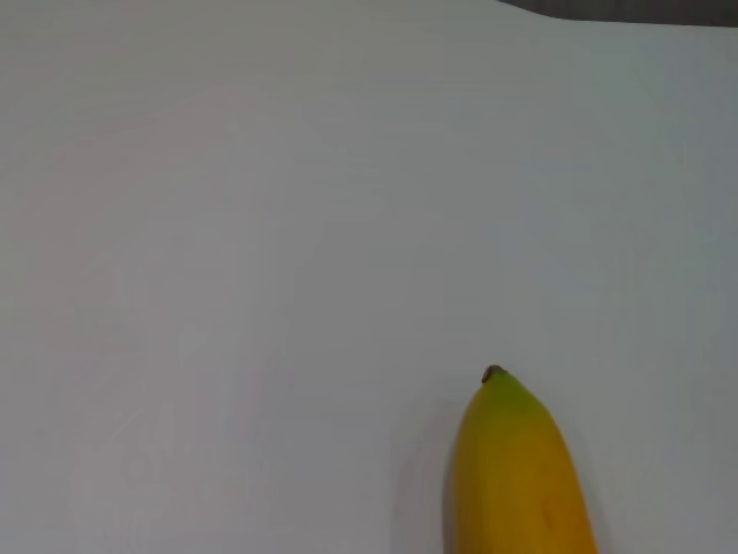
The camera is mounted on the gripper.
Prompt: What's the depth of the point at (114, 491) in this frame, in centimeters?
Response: That's 22.6cm.

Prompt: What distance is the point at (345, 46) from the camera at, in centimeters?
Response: Approximately 41.0cm.

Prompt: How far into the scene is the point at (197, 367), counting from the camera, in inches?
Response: That's 10.2in.

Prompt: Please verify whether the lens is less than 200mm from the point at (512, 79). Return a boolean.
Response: False

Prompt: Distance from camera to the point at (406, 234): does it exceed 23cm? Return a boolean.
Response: True

